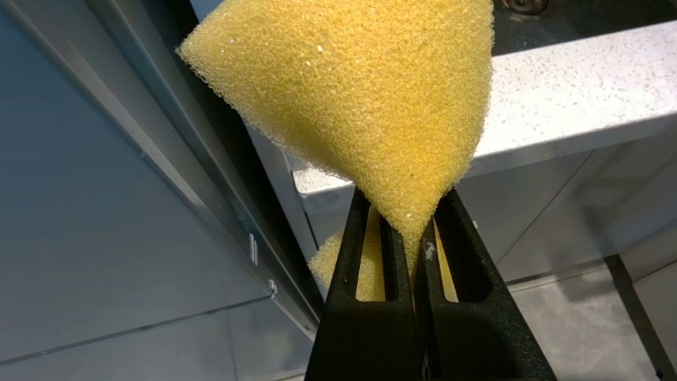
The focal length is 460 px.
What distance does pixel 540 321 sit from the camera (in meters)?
0.976

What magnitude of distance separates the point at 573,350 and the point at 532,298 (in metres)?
0.130

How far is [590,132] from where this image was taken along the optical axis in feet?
1.256

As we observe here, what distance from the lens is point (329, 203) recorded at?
0.399 meters

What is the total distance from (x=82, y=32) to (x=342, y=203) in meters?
0.264

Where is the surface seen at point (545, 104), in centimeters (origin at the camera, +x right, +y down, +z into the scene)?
(18.6, -7.7, 39.5)

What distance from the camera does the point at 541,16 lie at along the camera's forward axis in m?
0.734

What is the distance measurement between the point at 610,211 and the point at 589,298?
1.502 feet

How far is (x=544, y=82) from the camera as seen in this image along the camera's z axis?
405 mm

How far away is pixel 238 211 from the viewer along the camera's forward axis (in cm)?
32.3

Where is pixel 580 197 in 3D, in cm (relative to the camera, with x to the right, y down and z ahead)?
(30.1, 0.9, 54.5)

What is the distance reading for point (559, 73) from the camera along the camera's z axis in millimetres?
408

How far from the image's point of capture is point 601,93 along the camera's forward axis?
15.56 inches

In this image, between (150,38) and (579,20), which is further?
(579,20)

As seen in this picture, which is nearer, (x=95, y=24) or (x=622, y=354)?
(x=95, y=24)

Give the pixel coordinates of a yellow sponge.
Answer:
(365, 54)

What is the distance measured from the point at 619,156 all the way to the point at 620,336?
686mm

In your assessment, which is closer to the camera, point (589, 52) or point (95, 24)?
point (95, 24)
